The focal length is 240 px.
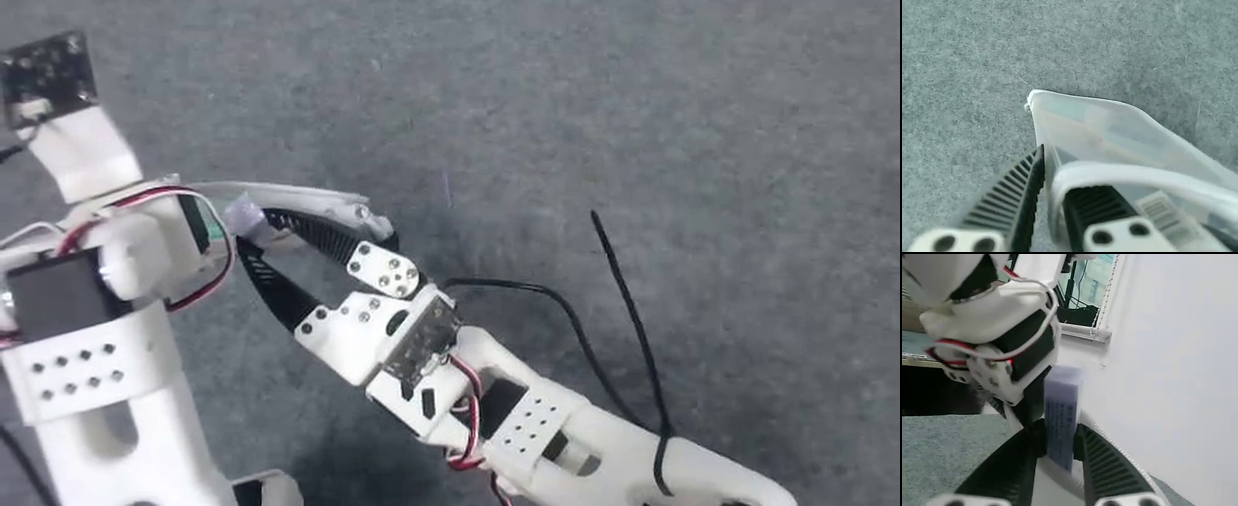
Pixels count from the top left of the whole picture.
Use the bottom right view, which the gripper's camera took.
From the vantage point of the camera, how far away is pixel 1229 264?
1.481ft

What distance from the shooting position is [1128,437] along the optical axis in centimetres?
55.9

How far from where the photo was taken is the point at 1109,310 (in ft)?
2.155

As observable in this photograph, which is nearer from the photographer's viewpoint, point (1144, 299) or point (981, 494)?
point (981, 494)

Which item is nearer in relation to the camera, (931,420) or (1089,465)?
(1089,465)

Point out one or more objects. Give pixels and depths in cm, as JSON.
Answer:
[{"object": "small pale eraser", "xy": [1060, 411], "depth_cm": 11.7}]

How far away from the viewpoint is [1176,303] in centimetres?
51.9

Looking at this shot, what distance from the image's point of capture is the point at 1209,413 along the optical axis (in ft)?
1.451

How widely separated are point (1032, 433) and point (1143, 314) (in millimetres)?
534

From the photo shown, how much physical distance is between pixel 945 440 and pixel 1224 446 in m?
0.500

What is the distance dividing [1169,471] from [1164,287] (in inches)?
15.82

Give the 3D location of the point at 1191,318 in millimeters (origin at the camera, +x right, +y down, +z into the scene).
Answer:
(241, -127, 491)

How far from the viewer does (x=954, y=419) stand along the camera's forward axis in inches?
19.93

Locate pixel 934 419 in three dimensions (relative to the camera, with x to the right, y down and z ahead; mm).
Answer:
(-289, 81, 490)

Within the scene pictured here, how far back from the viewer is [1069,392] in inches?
4.44

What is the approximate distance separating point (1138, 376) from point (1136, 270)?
0.278 meters

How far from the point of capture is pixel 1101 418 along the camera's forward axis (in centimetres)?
62.5
